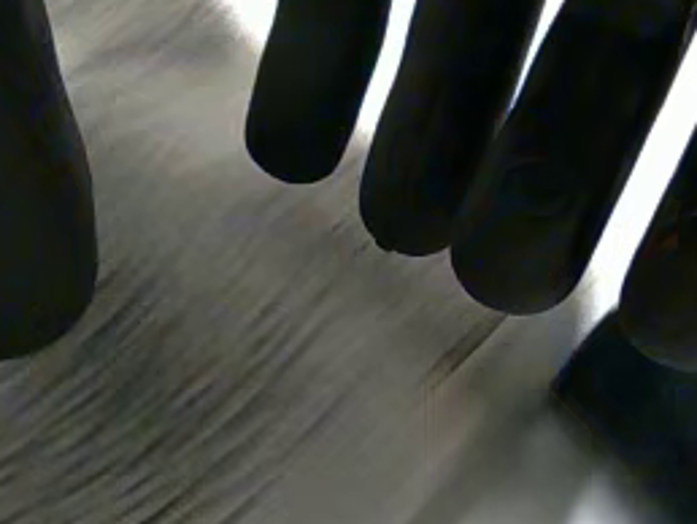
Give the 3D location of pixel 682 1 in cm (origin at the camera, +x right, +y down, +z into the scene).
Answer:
(3.9, -3.0, 12.6)

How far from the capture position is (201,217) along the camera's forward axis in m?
0.19

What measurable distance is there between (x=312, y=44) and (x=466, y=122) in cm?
2.4

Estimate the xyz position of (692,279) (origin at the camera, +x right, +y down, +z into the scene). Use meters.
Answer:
(0.038, 0.002, 0.116)

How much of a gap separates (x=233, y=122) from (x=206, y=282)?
0.164 feet

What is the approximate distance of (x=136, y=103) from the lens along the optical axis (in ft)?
0.68

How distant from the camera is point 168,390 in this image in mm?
157

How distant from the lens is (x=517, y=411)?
0.19 m

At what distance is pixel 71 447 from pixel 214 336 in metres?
0.04

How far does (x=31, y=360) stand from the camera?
0.487 ft

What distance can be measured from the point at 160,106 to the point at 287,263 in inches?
1.70

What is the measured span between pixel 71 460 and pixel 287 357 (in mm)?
46

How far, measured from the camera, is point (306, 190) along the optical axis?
0.706ft

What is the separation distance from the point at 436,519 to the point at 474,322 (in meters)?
0.05

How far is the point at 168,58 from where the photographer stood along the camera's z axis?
8.86 inches

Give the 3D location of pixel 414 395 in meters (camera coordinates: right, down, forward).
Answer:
(0.011, 0.023, 0.183)

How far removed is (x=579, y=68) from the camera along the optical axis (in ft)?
0.41

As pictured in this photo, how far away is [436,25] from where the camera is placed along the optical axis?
0.14 m
